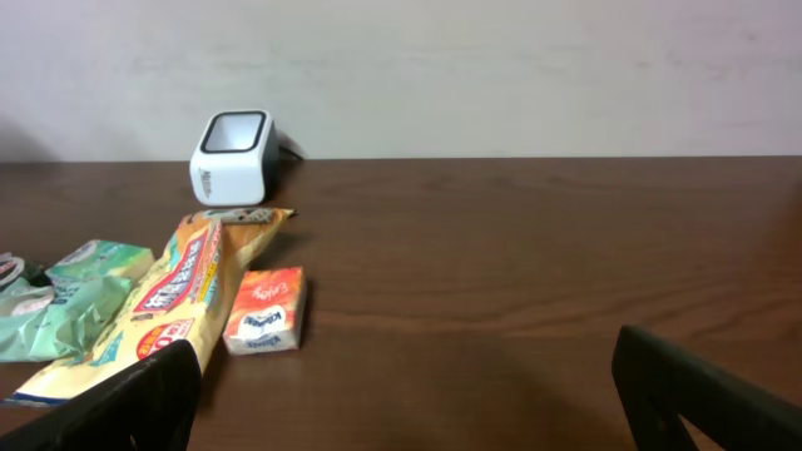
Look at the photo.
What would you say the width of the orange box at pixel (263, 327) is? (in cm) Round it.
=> Looks like 5 cm.
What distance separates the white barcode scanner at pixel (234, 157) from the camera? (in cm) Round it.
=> It's about 48 cm away.
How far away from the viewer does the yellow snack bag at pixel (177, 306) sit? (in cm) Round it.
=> Depth: 30 cm.
